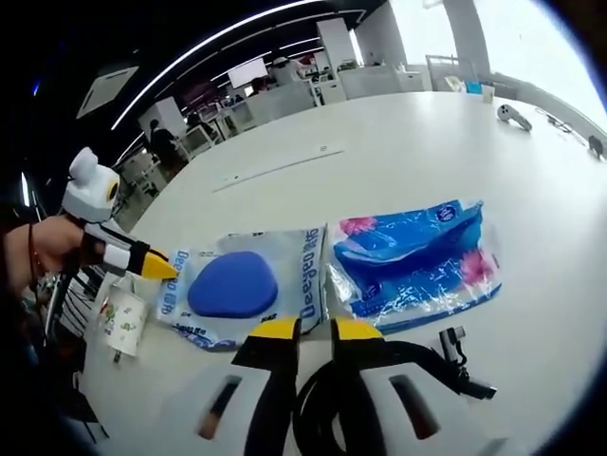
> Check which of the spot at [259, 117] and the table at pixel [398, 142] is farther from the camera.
The spot at [259, 117], it's more distant.
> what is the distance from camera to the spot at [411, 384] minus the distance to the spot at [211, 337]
Around -10.4 cm, I think.
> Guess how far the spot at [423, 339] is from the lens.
The depth is 10.9 cm.
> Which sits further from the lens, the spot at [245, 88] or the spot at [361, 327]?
I'd go with the spot at [245, 88].
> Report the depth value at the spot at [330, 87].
231.4 cm.
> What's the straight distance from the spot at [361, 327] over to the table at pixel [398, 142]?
Looks like 33.7 cm.
